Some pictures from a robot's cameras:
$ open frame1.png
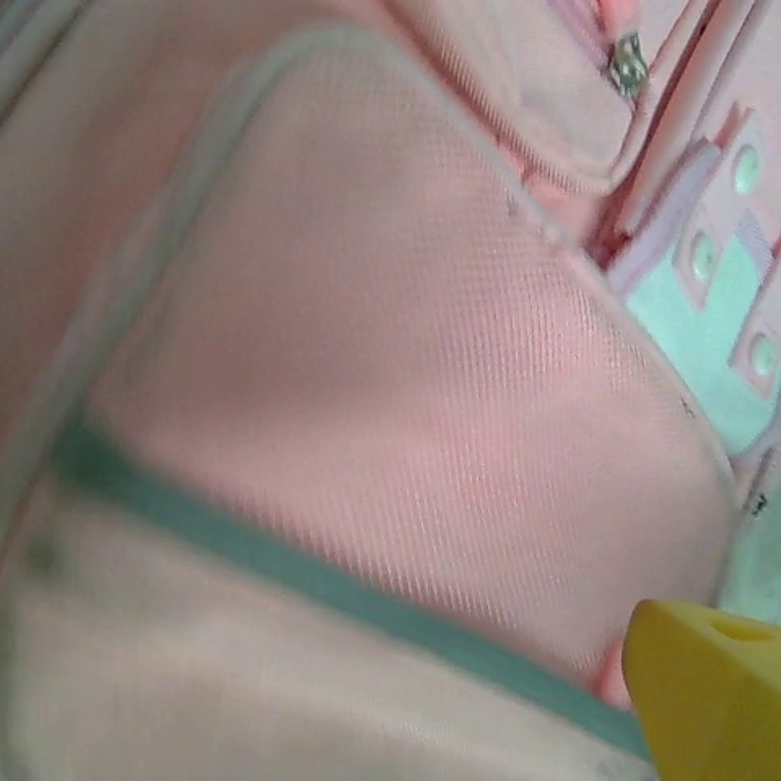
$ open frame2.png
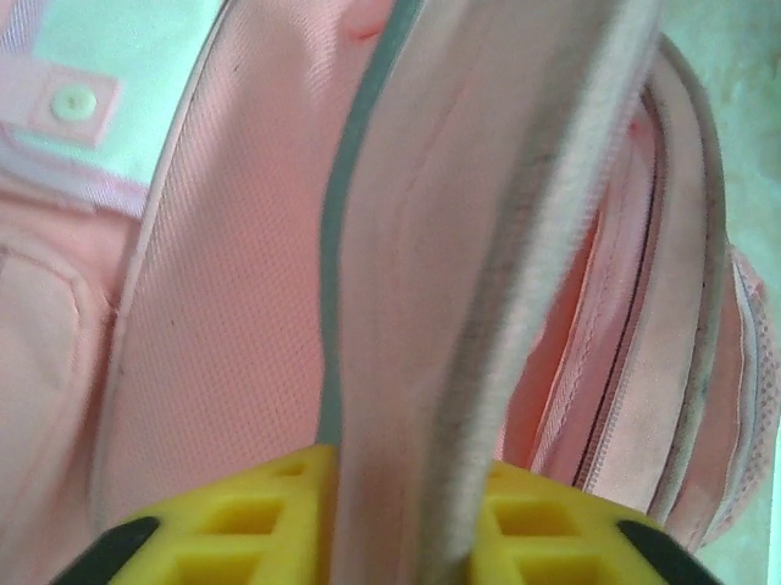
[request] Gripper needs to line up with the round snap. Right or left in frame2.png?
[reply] left
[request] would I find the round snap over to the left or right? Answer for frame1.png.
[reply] right
